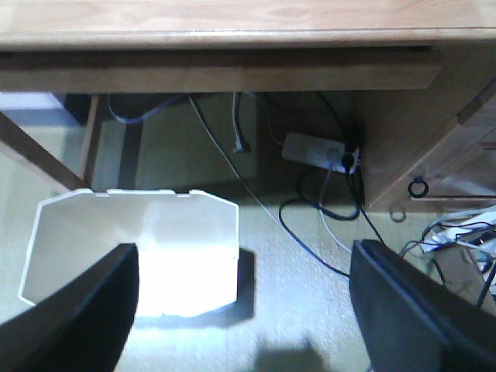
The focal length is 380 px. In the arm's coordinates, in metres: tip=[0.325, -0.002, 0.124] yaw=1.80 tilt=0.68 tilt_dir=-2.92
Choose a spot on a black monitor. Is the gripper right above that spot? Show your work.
Black monitor: at (417, 327)
Spot straight below the gripper: (241, 293)
Gap right in the picture ≈ 0.034 m
Gap up in the picture ≈ -0.014 m
Picture right, in the arm's axes = (cos(yaw), sin(yaw)) = (cos(1.80), sin(1.80)) = (-0.227, 0.974)
Picture up, in the arm's axes = (-sin(yaw), cos(yaw)) = (-0.974, -0.227)
Move = gap right × picture right + gap up × picture up = 0.034 × (-0.227, 0.974) + (-0.014) × (-0.974, -0.227) = (0.006, 0.036) m
Goal = tip + move = (0.325, -0.002) + (0.006, 0.036) = (0.331, 0.034) m
Distance to move = √(0.006² + 0.036²) = 0.036 m
Lined up (within 0.02 m)? 0.036 ≥ 0.02, so no
